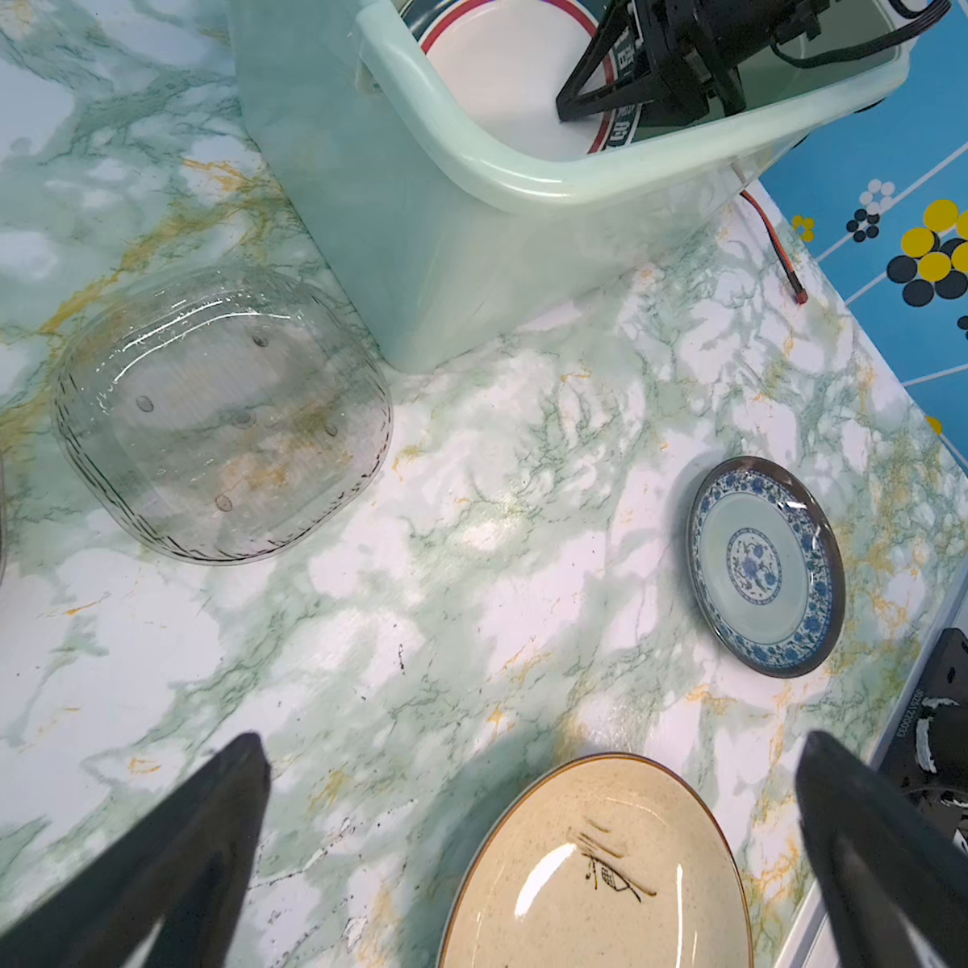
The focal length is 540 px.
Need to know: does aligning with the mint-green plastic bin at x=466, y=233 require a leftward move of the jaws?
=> Yes
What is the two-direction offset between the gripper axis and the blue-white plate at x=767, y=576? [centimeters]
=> Right: 19.1 cm, down: 18.0 cm
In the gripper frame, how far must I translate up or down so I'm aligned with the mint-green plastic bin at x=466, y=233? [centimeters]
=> Up: 6.5 cm
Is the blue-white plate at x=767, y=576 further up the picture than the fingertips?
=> Yes
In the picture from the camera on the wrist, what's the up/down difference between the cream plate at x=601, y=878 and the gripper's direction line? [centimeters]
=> Down: 24.4 cm
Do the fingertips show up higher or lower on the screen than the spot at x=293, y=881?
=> Higher
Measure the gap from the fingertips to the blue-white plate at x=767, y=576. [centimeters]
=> 37.8 cm
